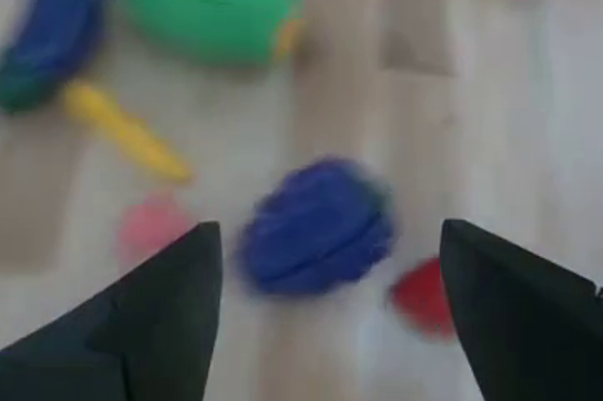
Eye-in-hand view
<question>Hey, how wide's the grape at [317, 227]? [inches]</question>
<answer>~1.8 inches.</answer>
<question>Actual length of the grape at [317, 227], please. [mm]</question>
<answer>~63 millimetres.</answer>
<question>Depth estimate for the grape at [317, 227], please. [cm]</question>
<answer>~19.3 centimetres.</answer>
